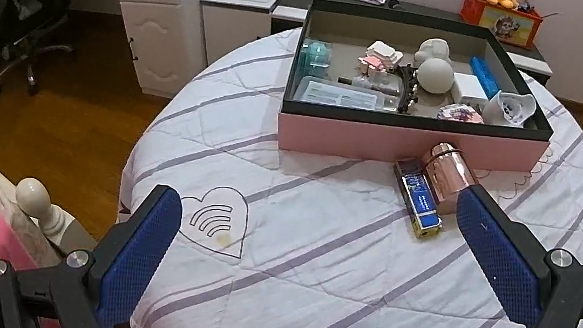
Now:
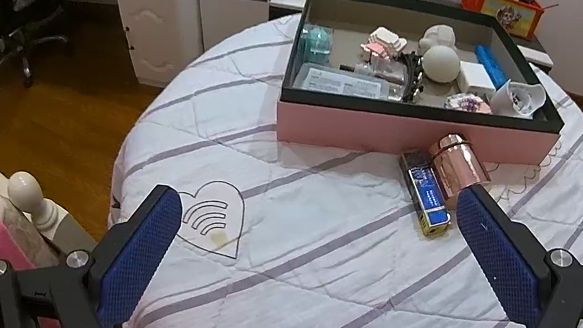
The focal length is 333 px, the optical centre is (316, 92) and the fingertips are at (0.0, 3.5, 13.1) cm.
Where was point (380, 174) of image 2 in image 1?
[376, 180]
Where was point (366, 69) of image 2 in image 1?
[363, 81]
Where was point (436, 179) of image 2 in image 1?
[429, 185]
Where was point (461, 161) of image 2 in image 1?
[452, 168]
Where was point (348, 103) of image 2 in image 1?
[345, 114]
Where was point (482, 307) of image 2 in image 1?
[472, 306]
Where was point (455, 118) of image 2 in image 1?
[448, 128]
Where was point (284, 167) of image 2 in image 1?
[285, 174]
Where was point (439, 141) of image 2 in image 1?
[431, 150]
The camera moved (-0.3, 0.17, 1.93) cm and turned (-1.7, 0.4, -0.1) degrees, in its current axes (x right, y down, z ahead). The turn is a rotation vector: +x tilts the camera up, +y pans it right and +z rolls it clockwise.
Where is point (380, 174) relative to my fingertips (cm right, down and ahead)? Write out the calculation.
Match in image 1: (376, 180)
Lens distortion: small
Without the rotation = (376, 180) rotated by (1.7, -0.4, 0.1) degrees = (373, 170)
Parallax in x = 373 - 380 = -7 px, too small to triangulate
Estimated depth ≈ 28.0 cm
Right of the camera ≈ 5.6 cm
Down from the camera ≈ 7.1 cm
Offset = (right, down, depth) - fingertips = (5.6, 7.1, 28.0) - (0.0, 3.5, 13.1) = (5.6, 3.6, 14.9) cm
Between the fingers? no
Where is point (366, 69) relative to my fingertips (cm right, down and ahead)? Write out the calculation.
Match in image 1: (363, 81)
Lens distortion: small
Without the rotation = (363, 81) rotated by (1.7, -0.4, 0.1) degrees = (361, 71)
Parallax in x = 361 - 366 = -5 px, too small to triangulate
Estimated depth ≈ 35.0 cm
Right of the camera = (x - centre x) × depth / focal length = (366 - 316) × 35.0 / 333 = 5.3 cm
Down from the camera = (y - centre y) × depth / focal length = (69 - 92) × 35.0 / 333 = -2.4 cm
Offset = (right, down, depth) - fingertips = (5.3, -2.4, 35.0) - (0.0, 3.5, 13.1) = (5.3, -5.9, 21.9) cm
Between the fingers? no
